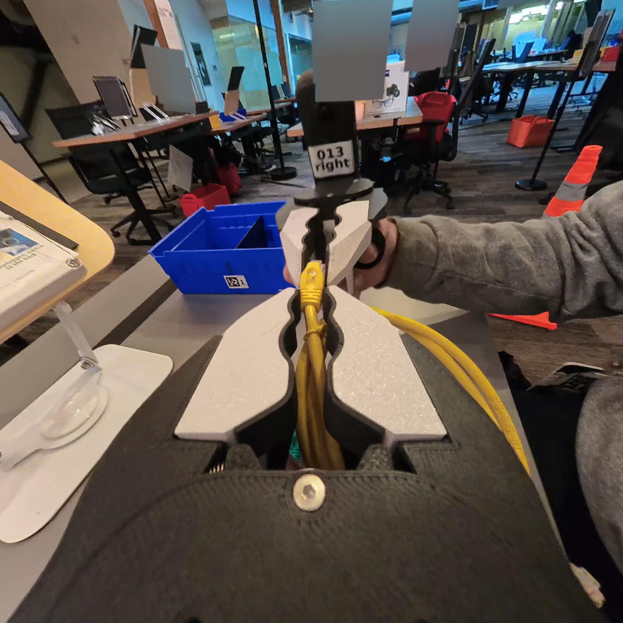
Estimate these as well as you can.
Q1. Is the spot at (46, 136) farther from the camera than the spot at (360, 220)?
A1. Yes.

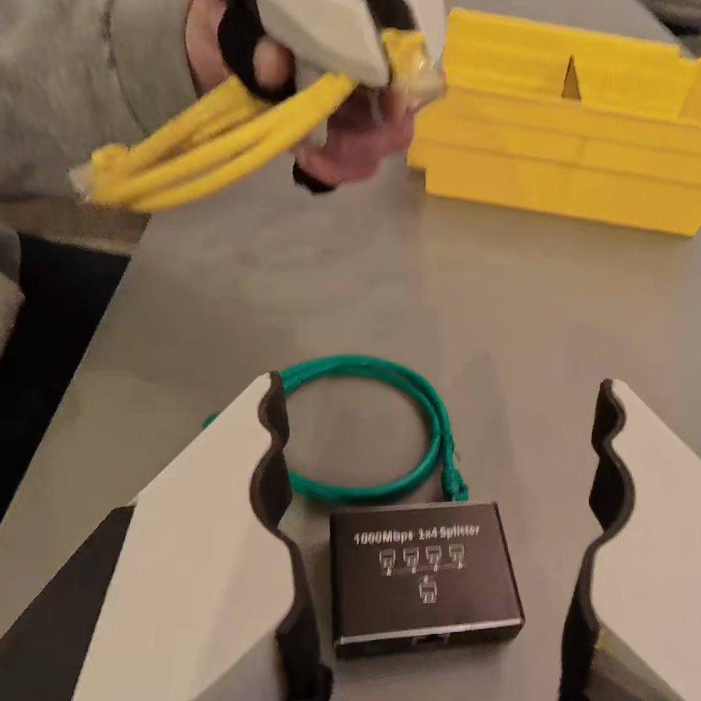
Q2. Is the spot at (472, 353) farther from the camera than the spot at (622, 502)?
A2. Yes.

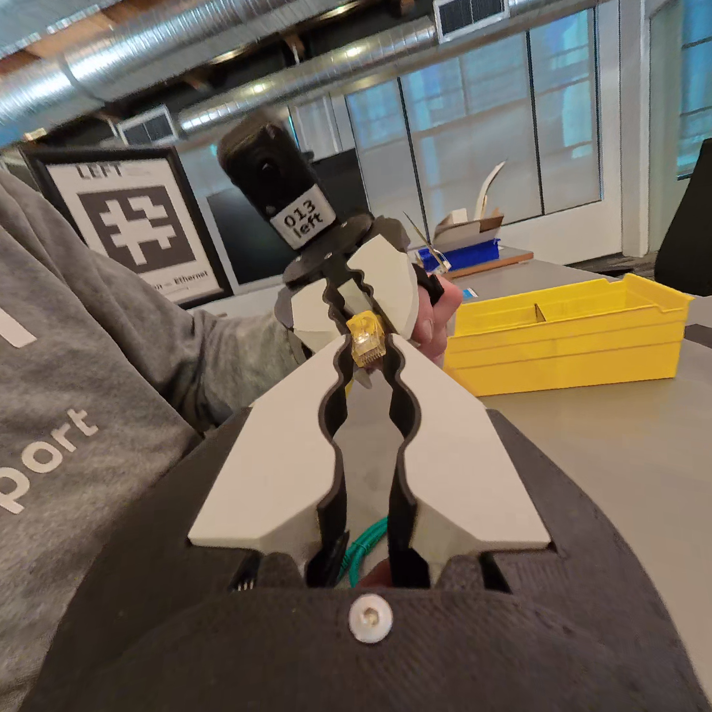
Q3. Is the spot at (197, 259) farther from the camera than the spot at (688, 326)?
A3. Yes.

